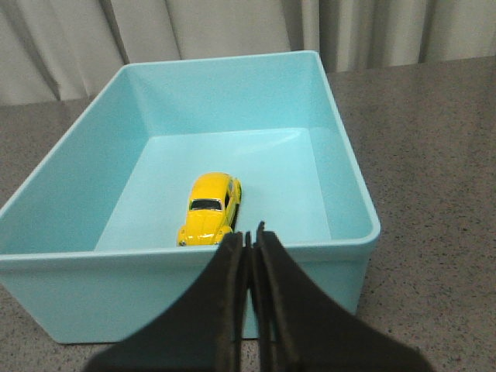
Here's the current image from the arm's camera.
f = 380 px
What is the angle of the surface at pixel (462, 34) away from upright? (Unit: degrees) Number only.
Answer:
3
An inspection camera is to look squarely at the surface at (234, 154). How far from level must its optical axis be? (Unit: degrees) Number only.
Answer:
89
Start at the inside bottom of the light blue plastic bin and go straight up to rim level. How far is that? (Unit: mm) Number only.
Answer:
101
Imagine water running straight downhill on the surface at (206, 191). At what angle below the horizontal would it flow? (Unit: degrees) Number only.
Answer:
5
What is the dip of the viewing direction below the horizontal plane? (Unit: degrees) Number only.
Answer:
37
